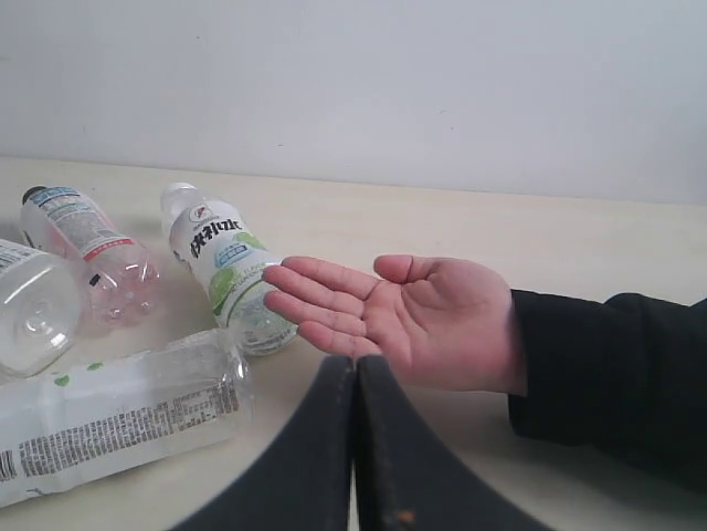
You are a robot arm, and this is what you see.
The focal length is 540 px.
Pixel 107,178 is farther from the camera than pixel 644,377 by 39 cm.
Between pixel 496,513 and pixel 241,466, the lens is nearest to pixel 496,513.
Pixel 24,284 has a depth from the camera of 34 cm.
